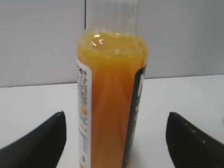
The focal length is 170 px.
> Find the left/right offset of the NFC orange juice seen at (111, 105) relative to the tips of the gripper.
Left by 0.3cm
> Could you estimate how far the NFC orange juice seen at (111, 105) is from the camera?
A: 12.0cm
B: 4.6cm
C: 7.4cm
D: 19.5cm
A
